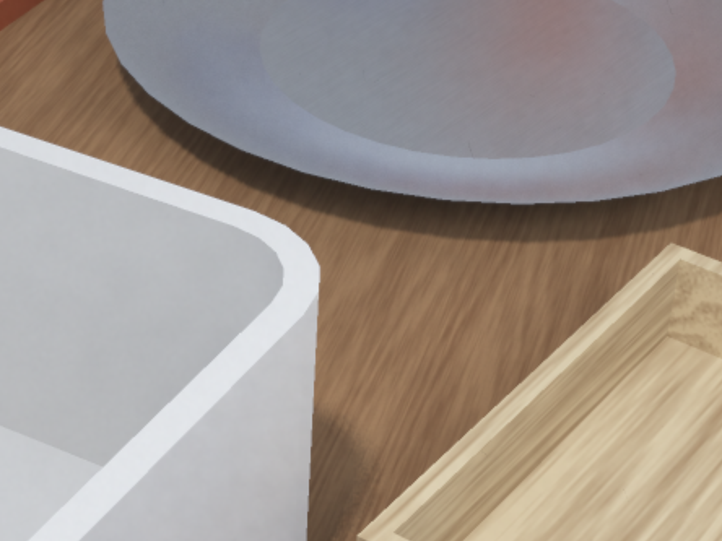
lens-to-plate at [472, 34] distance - 66.5 cm.
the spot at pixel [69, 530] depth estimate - 33.4 cm.
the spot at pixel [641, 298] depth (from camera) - 50.0 cm.
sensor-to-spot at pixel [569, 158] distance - 59.7 cm.
